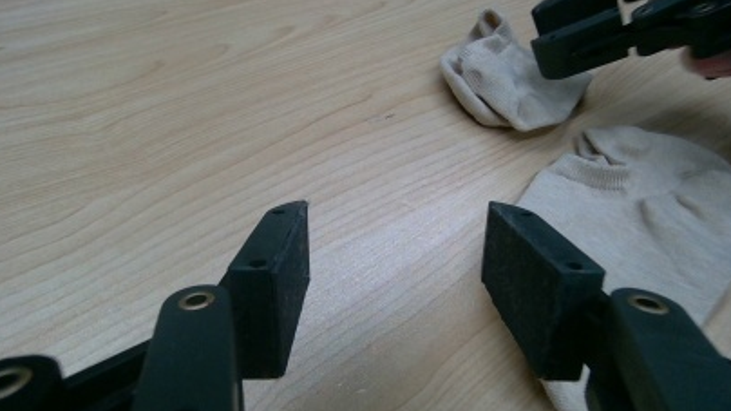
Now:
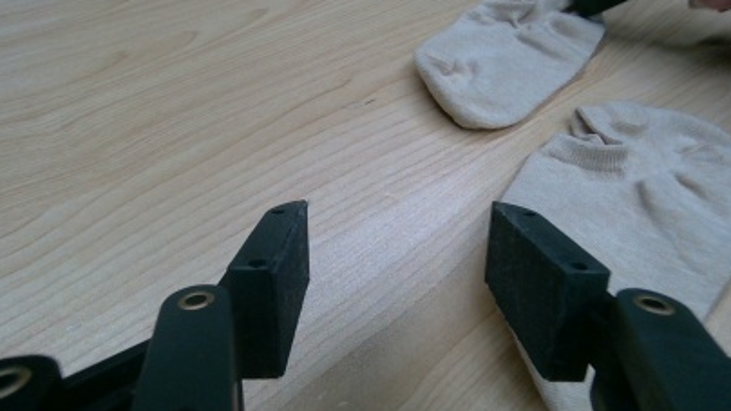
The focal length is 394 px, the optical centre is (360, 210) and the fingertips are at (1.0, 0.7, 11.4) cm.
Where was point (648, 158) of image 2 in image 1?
[650, 179]
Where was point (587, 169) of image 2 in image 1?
[592, 187]
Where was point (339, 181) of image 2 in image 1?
[361, 188]
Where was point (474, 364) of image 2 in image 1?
[484, 361]
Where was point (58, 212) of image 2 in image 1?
[100, 205]
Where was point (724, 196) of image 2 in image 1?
[720, 217]
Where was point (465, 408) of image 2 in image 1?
[475, 400]
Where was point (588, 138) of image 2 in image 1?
[594, 158]
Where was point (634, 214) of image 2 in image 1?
[635, 230]
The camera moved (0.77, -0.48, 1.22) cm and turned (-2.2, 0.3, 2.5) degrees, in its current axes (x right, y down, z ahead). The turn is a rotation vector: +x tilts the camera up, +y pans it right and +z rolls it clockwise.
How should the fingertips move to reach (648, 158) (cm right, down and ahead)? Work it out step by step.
Match in image 1: (650, 179)
Lens distortion: small
Corrected for the turn = (650, 179) rotated by (2.2, -0.3, -2.5) degrees = (646, 151)
Parallax in y = 151 - 158 = -7 px, too small to triangulate
Estimated depth: about 18.4 cm
Right of the camera: about 13.6 cm
Down from the camera: about -2.5 cm
Offset = (right, down, depth) - fingertips = (13.6, -2.5, 18.4) - (1.0, 0.7, 11.4) = (12.6, -3.2, 7.0) cm
Between the fingers? no
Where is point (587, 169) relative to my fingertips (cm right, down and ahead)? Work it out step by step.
Match in image 1: (592, 187)
Lens distortion: small
Corrected for the turn = (592, 187) rotated by (2.2, -0.3, -2.5) degrees = (588, 162)
Parallax in y = 162 - 169 = -7 px, too small to triangulate
Estimated depth: about 18.1 cm
Right of the camera = (x - centre x) * depth / focal length = (587 - 360) * 18.1 / 394 = 10.4 cm
Down from the camera = (y - centre y) * depth / focal length = (169 - 210) * 18.1 / 394 = -1.9 cm
Offset = (right, down, depth) - fingertips = (10.4, -1.9, 18.1) - (1.0, 0.7, 11.4) = (9.4, -2.6, 6.7) cm
Between the fingers? no
